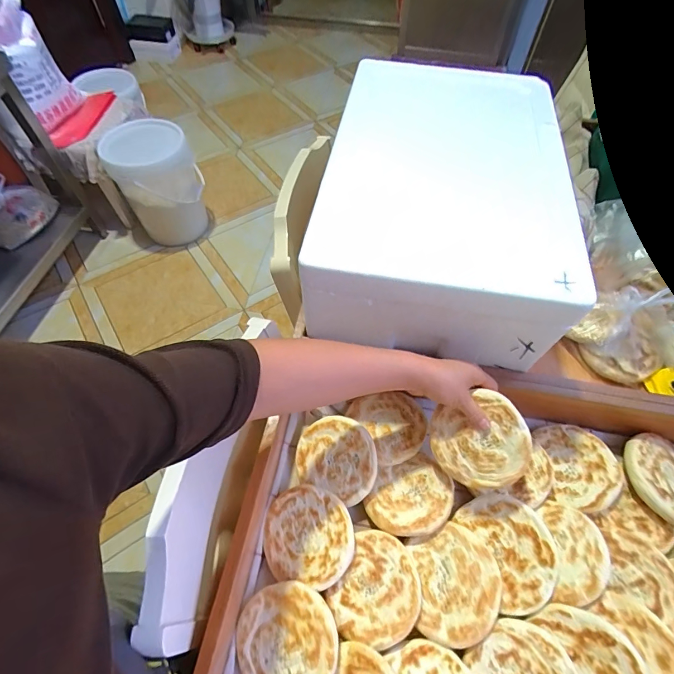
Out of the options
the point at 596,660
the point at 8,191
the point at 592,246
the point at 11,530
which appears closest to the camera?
the point at 11,530

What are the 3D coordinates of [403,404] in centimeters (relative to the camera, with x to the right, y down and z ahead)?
(10.3, 10.6, 58.6)

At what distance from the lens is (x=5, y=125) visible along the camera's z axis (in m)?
1.312

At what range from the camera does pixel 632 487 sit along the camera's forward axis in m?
0.512

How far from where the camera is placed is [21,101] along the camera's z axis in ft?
4.102

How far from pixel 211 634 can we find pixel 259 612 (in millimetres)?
68

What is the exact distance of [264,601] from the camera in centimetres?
44.4

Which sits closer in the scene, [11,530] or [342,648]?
[11,530]

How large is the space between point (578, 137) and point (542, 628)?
0.956 metres

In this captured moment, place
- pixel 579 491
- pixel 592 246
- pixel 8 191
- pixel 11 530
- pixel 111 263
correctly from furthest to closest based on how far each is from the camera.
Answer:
1. pixel 111 263
2. pixel 8 191
3. pixel 592 246
4. pixel 579 491
5. pixel 11 530

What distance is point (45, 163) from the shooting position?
147.2 centimetres

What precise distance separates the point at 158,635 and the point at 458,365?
0.416 m

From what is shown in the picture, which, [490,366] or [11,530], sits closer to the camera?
[11,530]

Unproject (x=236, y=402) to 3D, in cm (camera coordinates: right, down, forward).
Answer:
(-8.7, 5.6, 32.4)

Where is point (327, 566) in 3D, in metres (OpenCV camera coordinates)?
(-0.012, 0.279, 0.455)

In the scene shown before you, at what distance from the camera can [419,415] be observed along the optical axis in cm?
57.1

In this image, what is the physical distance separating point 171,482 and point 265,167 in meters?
2.293

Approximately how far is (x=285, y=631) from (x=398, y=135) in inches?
31.02

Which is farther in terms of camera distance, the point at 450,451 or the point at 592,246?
the point at 592,246

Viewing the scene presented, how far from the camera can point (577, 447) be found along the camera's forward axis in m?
0.546

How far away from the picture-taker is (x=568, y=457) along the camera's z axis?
54.1 centimetres

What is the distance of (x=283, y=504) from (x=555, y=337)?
1.359ft

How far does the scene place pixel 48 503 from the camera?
156 mm
